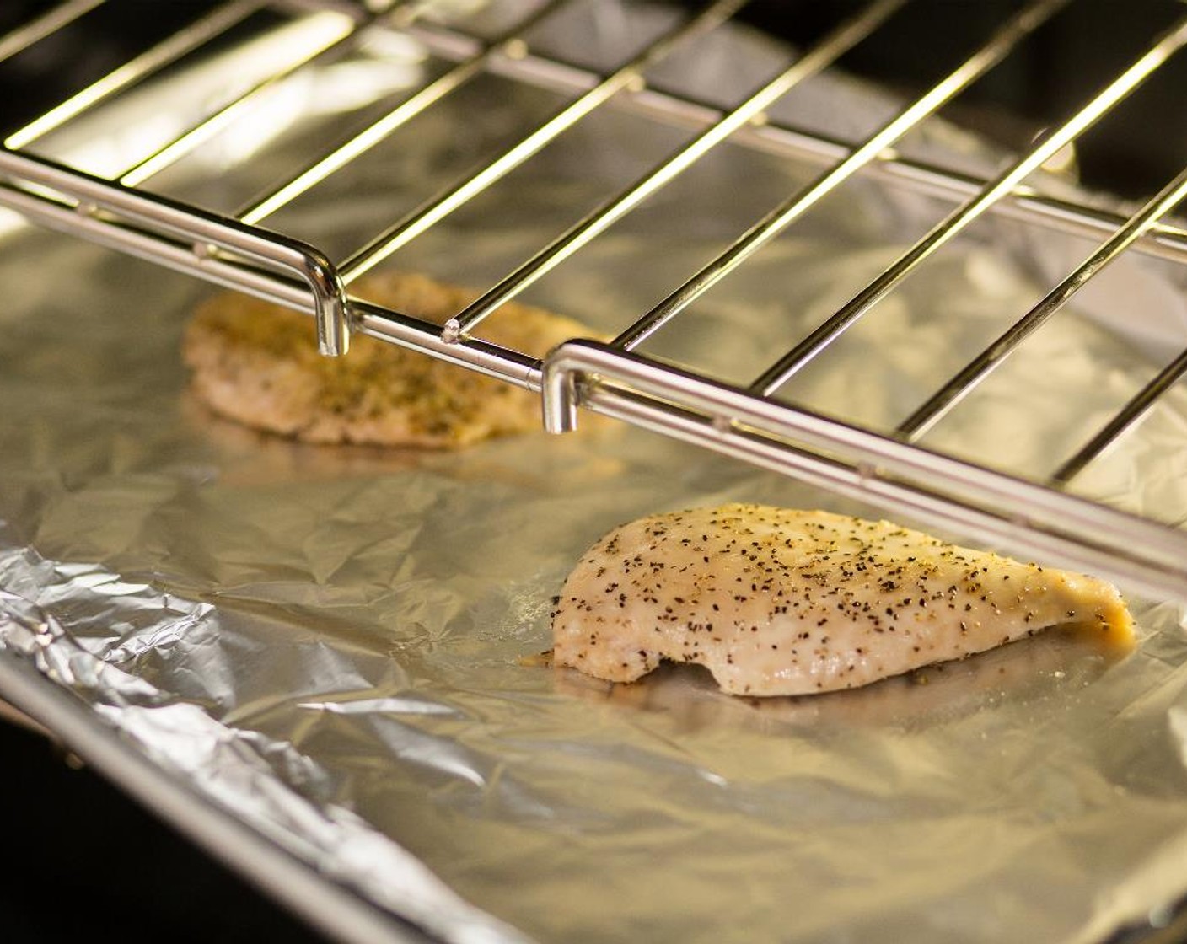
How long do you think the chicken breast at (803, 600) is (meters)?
0.160 m
